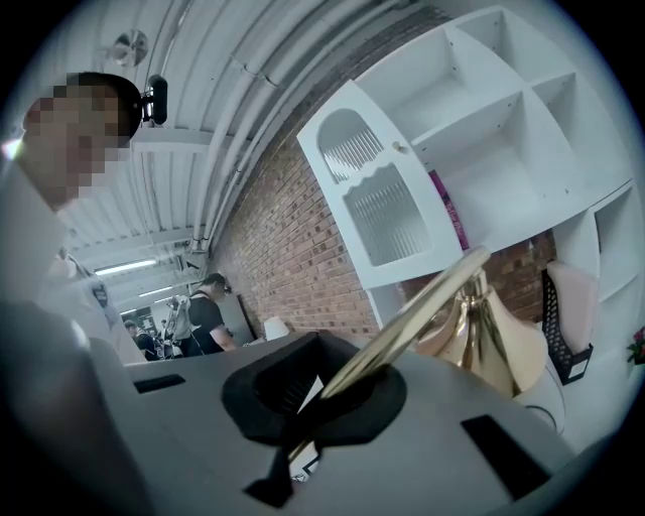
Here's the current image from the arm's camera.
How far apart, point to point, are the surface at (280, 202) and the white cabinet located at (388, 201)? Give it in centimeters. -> 99.4 centimeters
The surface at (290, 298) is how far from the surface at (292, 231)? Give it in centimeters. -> 61.6 centimeters
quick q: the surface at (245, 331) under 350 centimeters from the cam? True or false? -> true
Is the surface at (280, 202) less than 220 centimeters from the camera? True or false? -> true
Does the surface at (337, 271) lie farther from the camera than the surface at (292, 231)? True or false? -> false
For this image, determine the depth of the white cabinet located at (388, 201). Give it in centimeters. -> 39.1 centimeters
